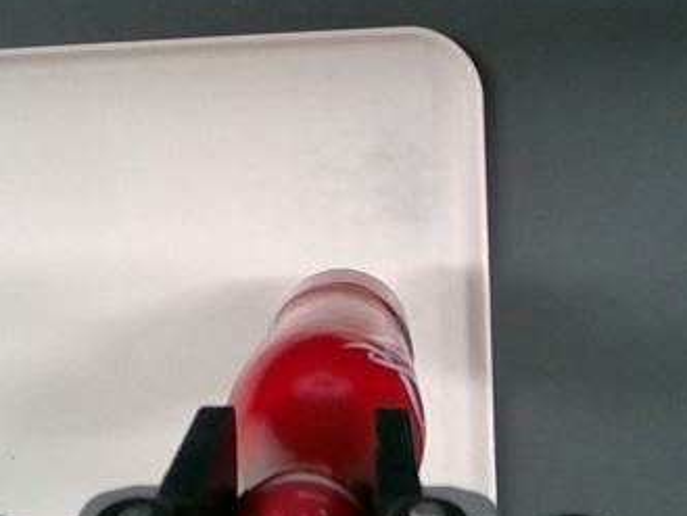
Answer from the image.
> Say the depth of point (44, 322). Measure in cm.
~40.9 centimeters
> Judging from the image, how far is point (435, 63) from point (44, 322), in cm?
~23.3 centimeters
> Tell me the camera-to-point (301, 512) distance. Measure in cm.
~13.6 centimeters
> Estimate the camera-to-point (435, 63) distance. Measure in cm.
~37.5 centimeters
